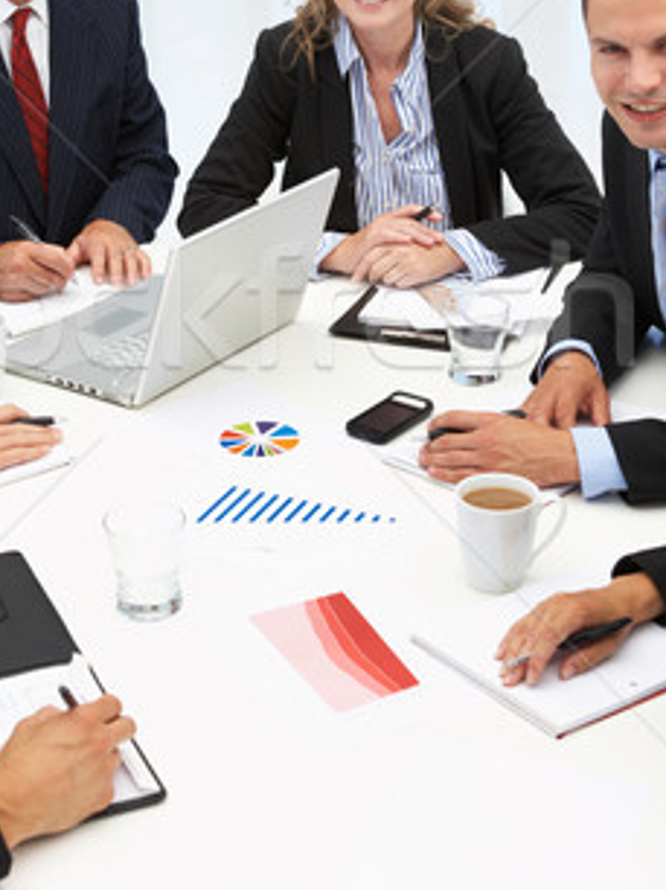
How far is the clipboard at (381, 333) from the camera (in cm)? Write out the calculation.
Opposite edges: (328, 328), (448, 344)
Actual span ~ 20.1 cm
Apparent span = sqrt((448 - 328)**2 + (344 - 328)**2) = 121 px
Focal length ~ 1530 px
Depth = focal length * actual span / apparent span = 1530 * 20.1 / 121 = 254.2 cm
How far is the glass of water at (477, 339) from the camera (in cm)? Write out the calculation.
Opposite edges: (478, 293), (478, 385)
Actual span ~ 14.4 cm
Apparent span = 385 - 293 = 92 px
Depth = focal length * actual span / apparent span = 1530 * 14.4 / 92 = 239.5 cm
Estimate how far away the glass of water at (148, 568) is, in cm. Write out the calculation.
Opposite edges: (144, 500), (144, 621)
Actual span ~ 13.8 cm
Apparent span = 621 - 500 = 121 px
Depth = focal length * actual span / apparent span = 1530 * 13.8 / 121 = 174.5 cm
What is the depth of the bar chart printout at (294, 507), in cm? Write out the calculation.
Opposite edges: (194, 518), (392, 518)
Actual span ~ 25.8 cm
Apparent span = 392 - 194 = 198 px
Depth = focal length * actual span / apparent span = 1530 * 25.8 / 198 = 199.4 cm
